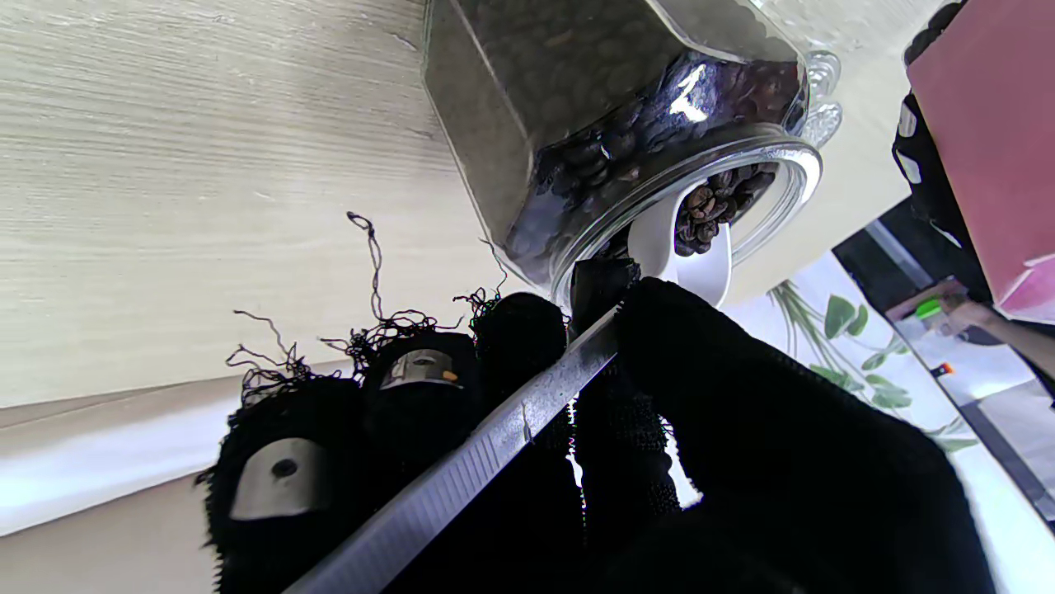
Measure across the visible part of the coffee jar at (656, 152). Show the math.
True size ≈ 12.0 cm
Opposite edges: (453, 152), (816, 152)
Size in pixels = 816 − 453 = 363 px
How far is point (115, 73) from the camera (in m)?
0.17
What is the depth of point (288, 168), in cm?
23.6
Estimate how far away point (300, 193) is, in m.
0.25
